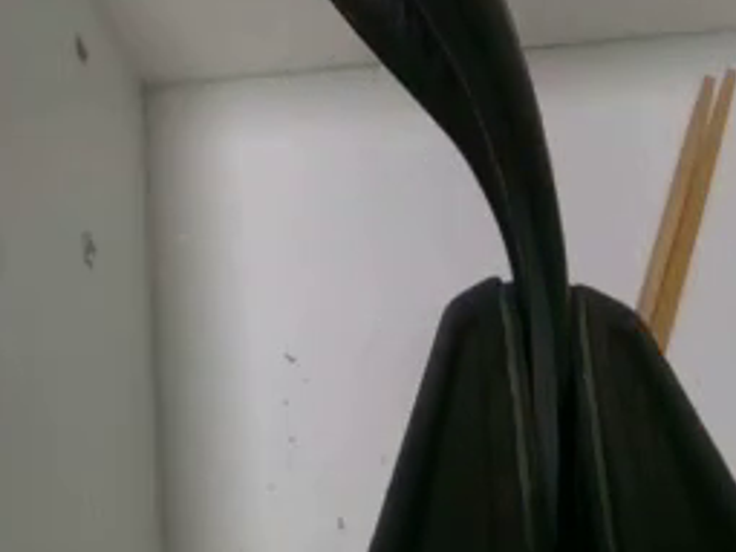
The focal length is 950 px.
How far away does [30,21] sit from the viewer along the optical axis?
0.877 feet

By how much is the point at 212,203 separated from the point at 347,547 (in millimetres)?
135

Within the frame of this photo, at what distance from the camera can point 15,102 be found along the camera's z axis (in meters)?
0.252

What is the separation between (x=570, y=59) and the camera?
1.204ft

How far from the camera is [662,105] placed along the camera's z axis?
360mm

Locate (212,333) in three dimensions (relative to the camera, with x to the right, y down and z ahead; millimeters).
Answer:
(-54, 21, 342)

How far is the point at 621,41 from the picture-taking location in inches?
14.35

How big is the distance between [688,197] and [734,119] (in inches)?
1.58

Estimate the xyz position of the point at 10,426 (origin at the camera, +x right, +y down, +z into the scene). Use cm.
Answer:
(-8.0, 3.4, 22.2)

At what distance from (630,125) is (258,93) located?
0.142m

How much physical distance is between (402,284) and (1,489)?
166mm

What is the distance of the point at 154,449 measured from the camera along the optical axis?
323 mm

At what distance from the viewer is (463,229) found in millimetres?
349

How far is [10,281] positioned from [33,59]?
0.222 ft

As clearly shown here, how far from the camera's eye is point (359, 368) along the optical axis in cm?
33.5

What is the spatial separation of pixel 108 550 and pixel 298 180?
0.152 m

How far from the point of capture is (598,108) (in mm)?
363

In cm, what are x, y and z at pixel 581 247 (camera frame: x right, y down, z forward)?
(8.0, -1.1, 34.9)
